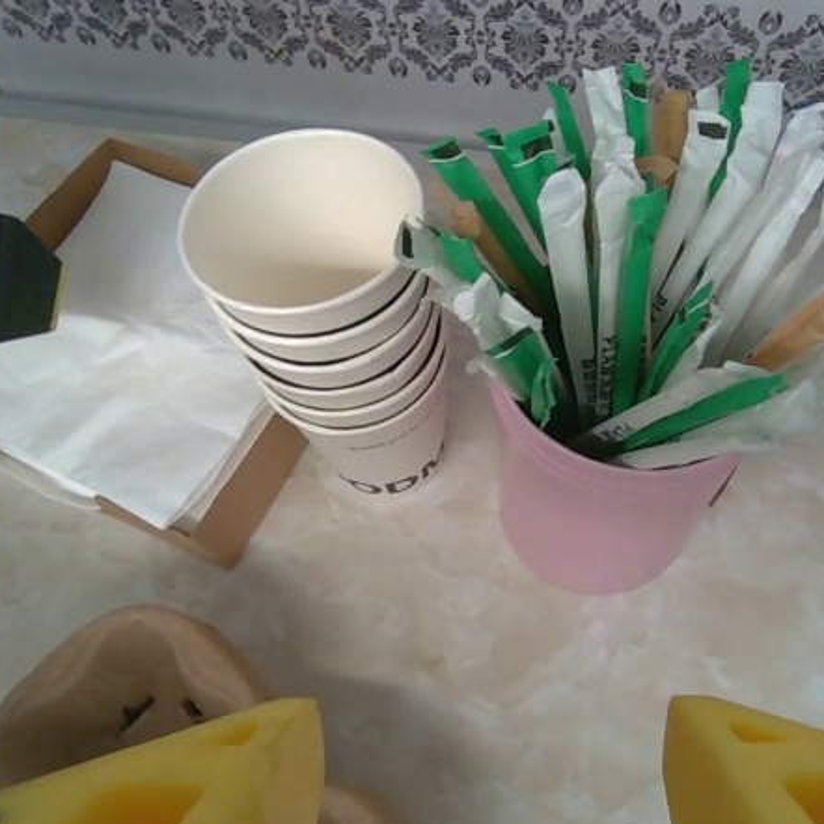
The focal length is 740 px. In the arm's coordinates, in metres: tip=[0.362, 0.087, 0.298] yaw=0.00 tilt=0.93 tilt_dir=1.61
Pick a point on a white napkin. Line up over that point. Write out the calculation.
White napkin: at (129, 405)
Going straight down, the gripper lands at: (518, 803)
Gap right in the picture ≈ -0.207 m
Gap up in the picture ≈ 0.194 m
Picture right, in the arm's axes = (cos(yaw), sin(yaw)) = (cos(0.00), sin(0.00)) = (1.000, 0.000)
Picture up, in the arm's axes = (-sin(yaw), cos(yaw)) = (0.000, 1.000)
Move = gap right · picture right + gap up · picture up = -0.207 · (1.000, 0.000) + 0.194 · (0.000, 1.000) = (-0.207, 0.194) m
New position = tip + move = (0.362, 0.087) + (-0.207, 0.194) = (0.155, 0.281) m
Length of the move = √((-0.207)² + 0.194²) = 0.284 m
Lined up already (within 0.02 m)? 0.284 ≥ 0.02, so no
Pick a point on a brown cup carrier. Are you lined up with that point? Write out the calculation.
Brown cup carrier: at (146, 672)
Going straight down, the gripper lands at: (518, 803)
Gap right in the picture ≈ -0.169 m
Gap up in the picture ≈ 0.053 m
Picture right, in the arm's axes = (cos(yaw), sin(yaw)) = (cos(0.00), sin(0.00)) = (1.000, 0.000)
Picture up, in the arm's axes = (-sin(yaw), cos(yaw)) = (0.000, 1.000)
Move = gap right · picture right + gap up · picture up = -0.169 · (1.000, 0.000) + 0.053 · (0.000, 1.000) = (-0.169, 0.053) m
New position = tip + move = (0.362, 0.087) + (-0.169, 0.053) = (0.193, 0.140) m
Length of the move = √((-0.169)² + 0.053²) = 0.177 m
Lined up (within 0.02 m)? 0.177 ≥ 0.02, so no
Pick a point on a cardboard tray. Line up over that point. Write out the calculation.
Cardboard tray: at (220, 539)
Going straight down, the gripper lands at: (518, 803)
Gap right in the picture ≈ -0.151 m
Gap up in the picture ≈ 0.123 m
Picture right, in the arm's axes = (cos(yaw), sin(yaw)) = (cos(0.00), sin(0.00)) = (1.000, 0.000)
Picture up, in the arm's axes = (-sin(yaw), cos(yaw)) = (0.000, 1.000)
Move = gap right · picture right + gap up · picture up = -0.151 · (1.000, 0.000) + 0.123 · (0.000, 1.000) = (-0.151, 0.123) m
New position = tip + move = (0.362, 0.087) + (-0.151, 0.123) = (0.211, 0.210) m
Length of the move = √((-0.151)² + 0.123²) = 0.195 m
Lined up already (within 0.02 m)? 0.195 ≥ 0.02, so no
